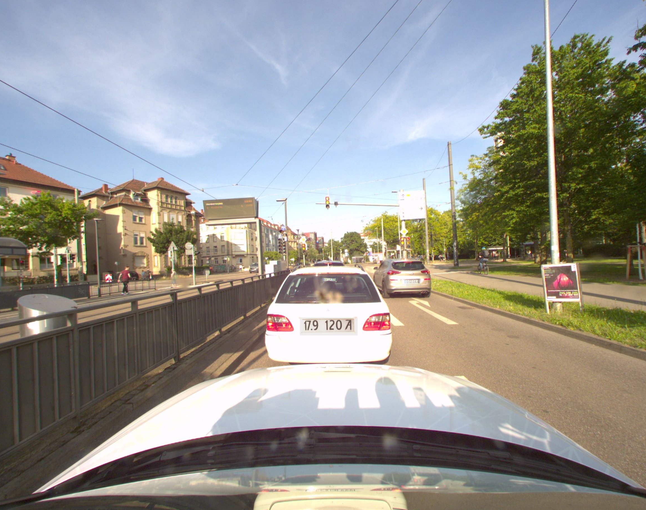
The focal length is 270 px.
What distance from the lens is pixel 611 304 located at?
6603 mm

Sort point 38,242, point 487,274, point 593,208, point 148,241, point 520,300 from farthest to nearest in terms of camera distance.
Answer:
1. point 148,241
2. point 38,242
3. point 487,274
4. point 593,208
5. point 520,300

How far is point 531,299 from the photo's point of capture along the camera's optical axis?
7.98 m

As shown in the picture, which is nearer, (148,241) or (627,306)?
(627,306)

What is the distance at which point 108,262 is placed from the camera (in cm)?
4644

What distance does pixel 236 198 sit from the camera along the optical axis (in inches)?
341

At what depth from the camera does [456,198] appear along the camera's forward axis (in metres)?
24.8

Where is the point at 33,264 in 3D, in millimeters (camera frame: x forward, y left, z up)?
(33875, 35266, -1229)

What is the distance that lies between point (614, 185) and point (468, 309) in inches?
477

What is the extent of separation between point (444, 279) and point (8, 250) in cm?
1963

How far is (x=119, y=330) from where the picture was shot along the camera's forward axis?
280 centimetres

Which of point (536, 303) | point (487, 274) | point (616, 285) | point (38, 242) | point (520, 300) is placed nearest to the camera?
point (536, 303)

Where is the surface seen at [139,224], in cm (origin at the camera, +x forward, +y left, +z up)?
(4724, 3136, 505)

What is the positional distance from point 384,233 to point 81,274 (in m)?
57.7

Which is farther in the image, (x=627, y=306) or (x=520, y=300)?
(x=520, y=300)

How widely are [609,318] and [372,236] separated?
64021 mm

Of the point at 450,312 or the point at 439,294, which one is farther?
the point at 439,294

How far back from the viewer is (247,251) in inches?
3043

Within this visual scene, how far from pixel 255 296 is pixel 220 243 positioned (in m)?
74.4

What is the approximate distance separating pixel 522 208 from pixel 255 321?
15.2m

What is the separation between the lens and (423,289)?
33.9 ft

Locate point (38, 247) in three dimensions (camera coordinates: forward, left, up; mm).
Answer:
(29785, 30406, 771)

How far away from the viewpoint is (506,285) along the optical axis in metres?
11.4
